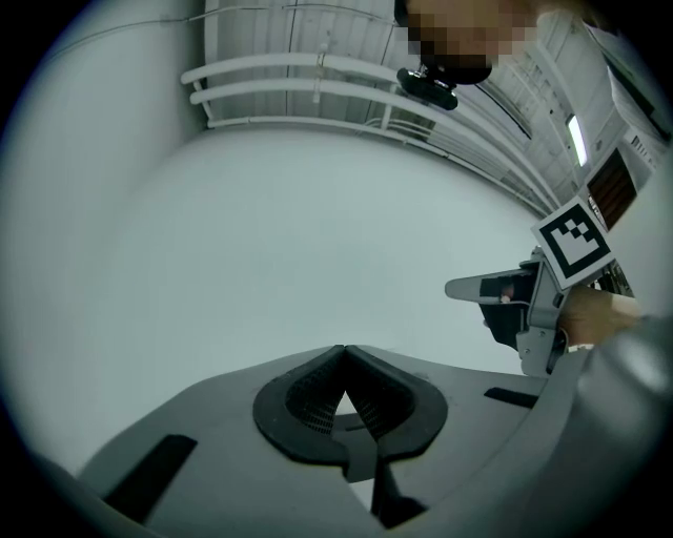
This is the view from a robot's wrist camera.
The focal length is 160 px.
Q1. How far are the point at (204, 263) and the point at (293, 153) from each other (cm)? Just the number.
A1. 62.9

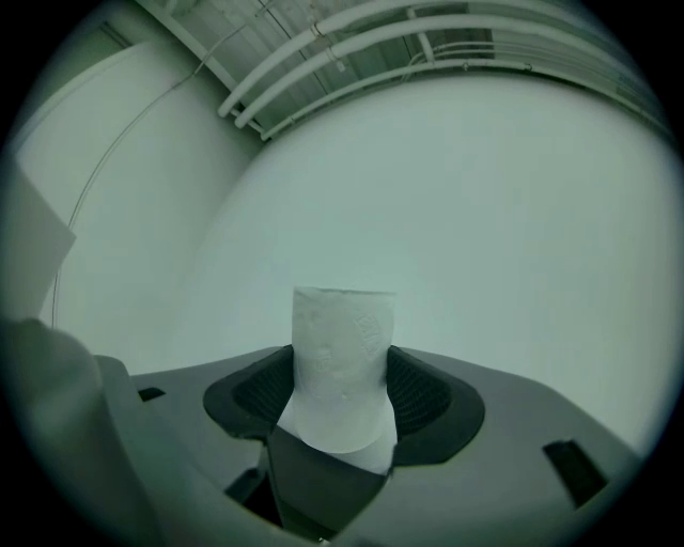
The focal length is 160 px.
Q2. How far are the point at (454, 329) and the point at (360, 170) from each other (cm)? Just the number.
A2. 33.6

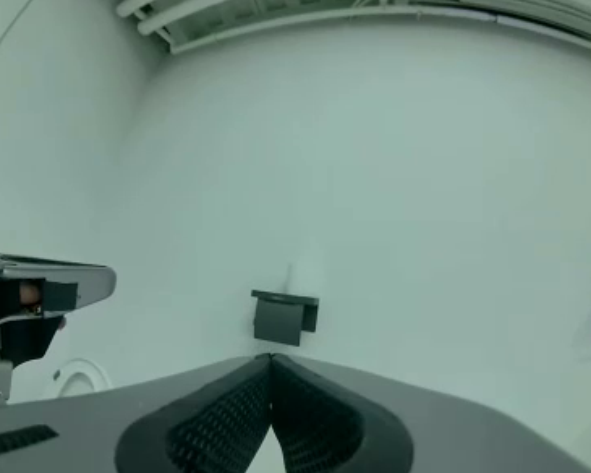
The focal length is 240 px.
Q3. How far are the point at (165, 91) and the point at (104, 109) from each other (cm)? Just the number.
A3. 36.0

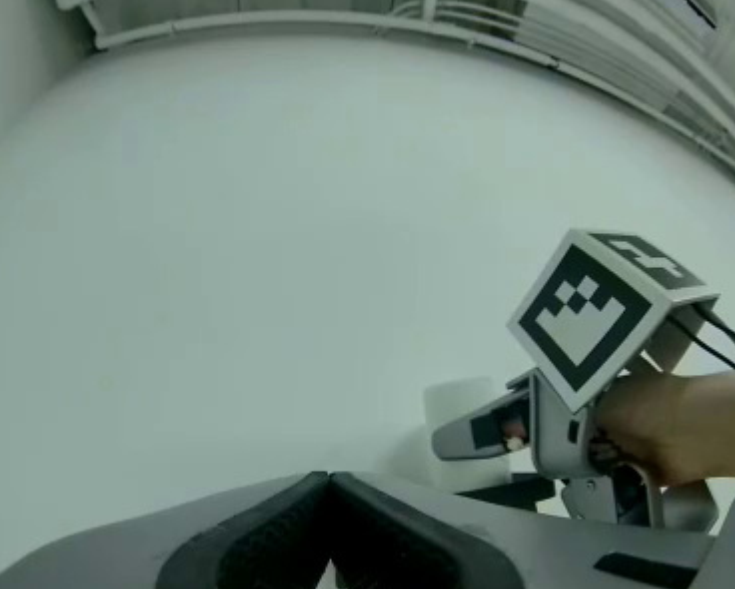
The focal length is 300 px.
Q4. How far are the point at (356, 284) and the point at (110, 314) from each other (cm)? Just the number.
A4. 29.8

